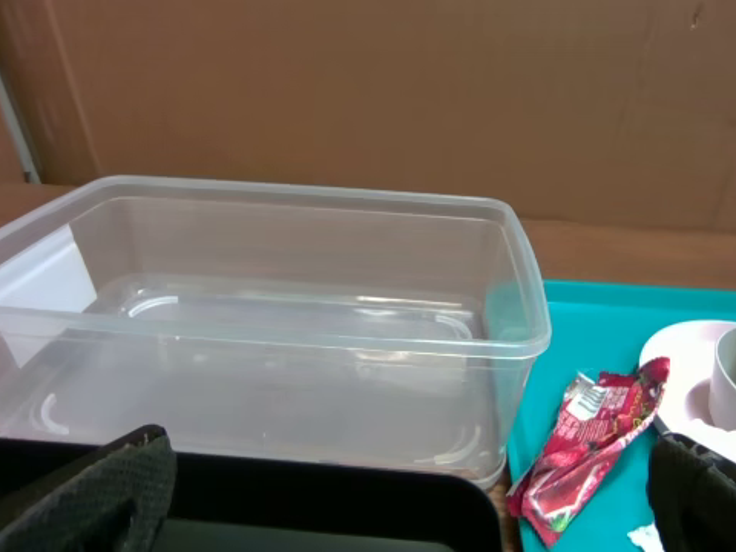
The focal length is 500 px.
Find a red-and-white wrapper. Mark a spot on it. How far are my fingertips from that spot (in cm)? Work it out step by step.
Where the fingertips would meet: at (408, 453), depth ≈ 9.5 cm
Red-and-white wrapper: at (607, 408), depth ≈ 29.0 cm
Forward = object depth − fingertip depth = 29.0 − 9.5 = 19.5 cm
Right of the fingertips ≈ 11.4 cm
Down from the fingertips ≈ 4.3 cm
Distance = √(forward² + right² + down²) = √(19.5² + 11.4² + 4.3²) = 23.0 cm
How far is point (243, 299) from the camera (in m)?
0.419
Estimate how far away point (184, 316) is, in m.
0.395
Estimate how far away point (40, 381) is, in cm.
28.4
